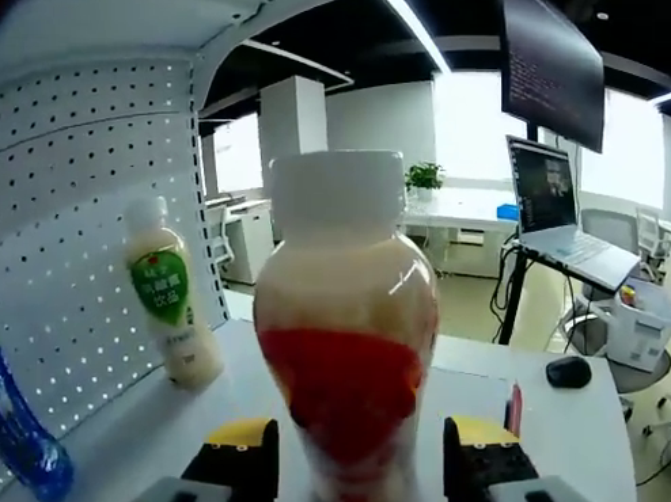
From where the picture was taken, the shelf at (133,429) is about 6.7 inches away.
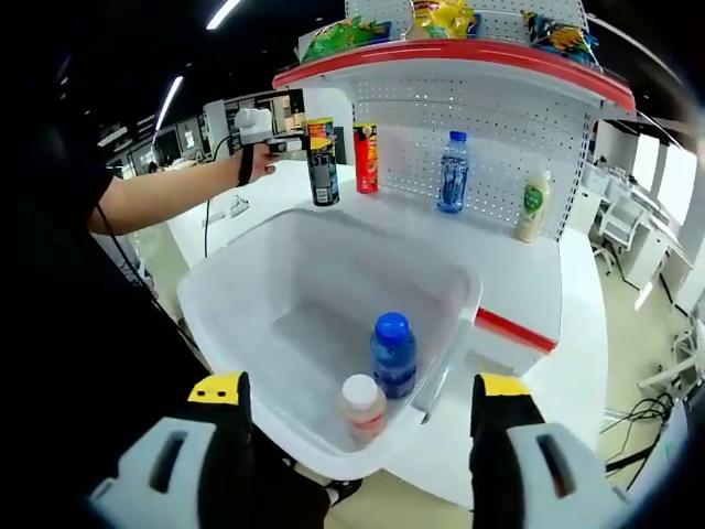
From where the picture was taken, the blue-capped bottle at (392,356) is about 10.6 inches away.
